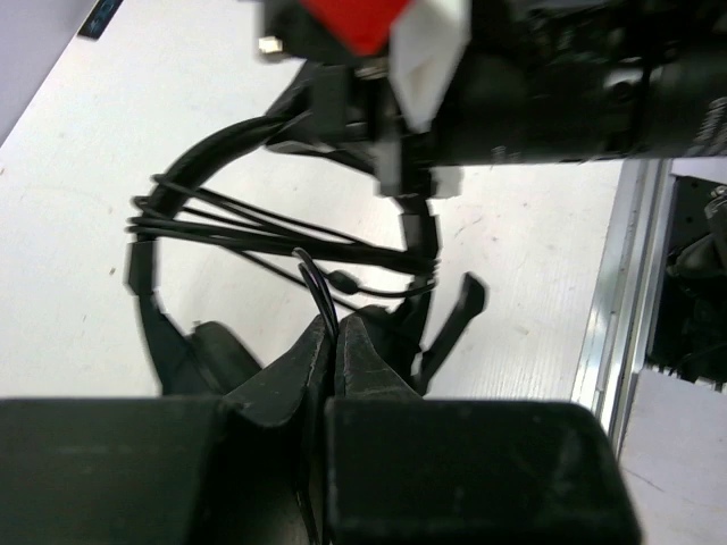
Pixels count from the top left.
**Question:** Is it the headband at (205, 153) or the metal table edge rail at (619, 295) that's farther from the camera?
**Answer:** The metal table edge rail lies farther out.

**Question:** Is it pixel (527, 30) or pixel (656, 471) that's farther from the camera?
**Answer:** Pixel (656, 471) lies farther out.

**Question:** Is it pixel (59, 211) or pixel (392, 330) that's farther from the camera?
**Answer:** Pixel (59, 211) lies farther out.

